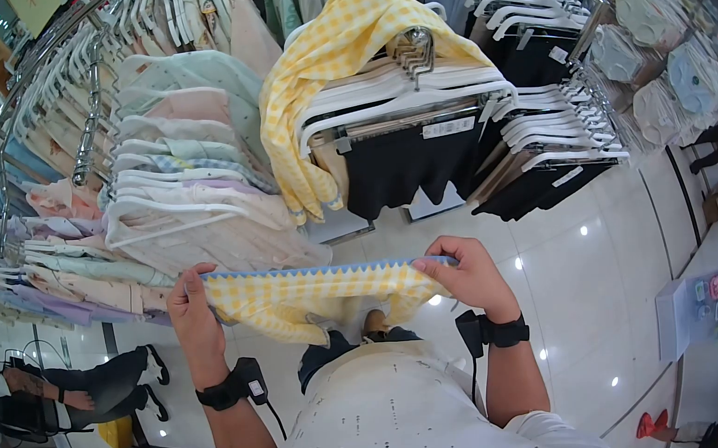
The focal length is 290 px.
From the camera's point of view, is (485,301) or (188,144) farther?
(188,144)

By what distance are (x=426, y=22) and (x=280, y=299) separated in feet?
1.32

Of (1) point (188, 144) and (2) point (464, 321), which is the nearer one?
(2) point (464, 321)

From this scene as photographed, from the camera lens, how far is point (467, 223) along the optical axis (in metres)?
1.38

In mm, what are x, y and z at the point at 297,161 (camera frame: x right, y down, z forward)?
(-94, -94, 421)

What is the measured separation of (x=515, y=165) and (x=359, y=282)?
0.47 metres

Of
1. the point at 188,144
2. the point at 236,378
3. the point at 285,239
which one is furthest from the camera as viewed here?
the point at 285,239

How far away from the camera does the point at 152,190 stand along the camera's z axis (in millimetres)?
378

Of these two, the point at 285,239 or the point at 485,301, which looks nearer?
the point at 485,301

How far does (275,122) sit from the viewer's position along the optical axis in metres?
0.35

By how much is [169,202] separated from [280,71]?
0.28 meters

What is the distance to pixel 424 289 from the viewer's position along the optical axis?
0.38 meters

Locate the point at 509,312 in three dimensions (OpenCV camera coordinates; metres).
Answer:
(0.192, 0.116, 0.320)

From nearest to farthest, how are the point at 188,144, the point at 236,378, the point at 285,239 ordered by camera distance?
1. the point at 236,378
2. the point at 188,144
3. the point at 285,239

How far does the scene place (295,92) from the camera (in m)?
0.36

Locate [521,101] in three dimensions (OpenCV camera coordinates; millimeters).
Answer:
(333, -244, 476)

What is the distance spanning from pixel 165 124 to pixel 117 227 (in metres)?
0.22

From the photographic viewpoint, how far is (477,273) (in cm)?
32.9

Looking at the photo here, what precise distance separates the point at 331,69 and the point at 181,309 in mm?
369

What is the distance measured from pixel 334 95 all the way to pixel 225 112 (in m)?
0.33

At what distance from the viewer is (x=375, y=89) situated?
0.36m

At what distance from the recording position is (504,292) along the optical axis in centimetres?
32.6

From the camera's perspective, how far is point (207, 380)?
11.17 inches
